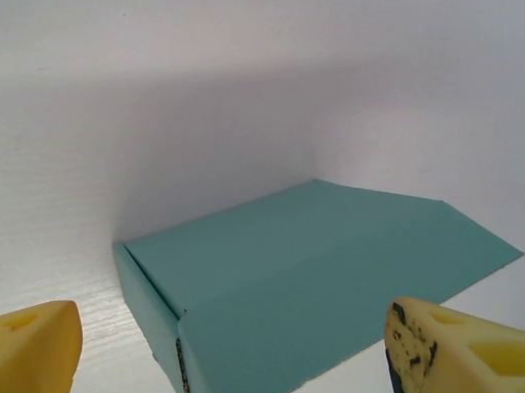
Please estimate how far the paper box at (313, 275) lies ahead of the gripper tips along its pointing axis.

2.6 in along the approach axis.

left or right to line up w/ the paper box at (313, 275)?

Should be right.

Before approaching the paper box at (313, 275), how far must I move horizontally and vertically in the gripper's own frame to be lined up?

It's 1.3 in to the right and 1.7 in down.

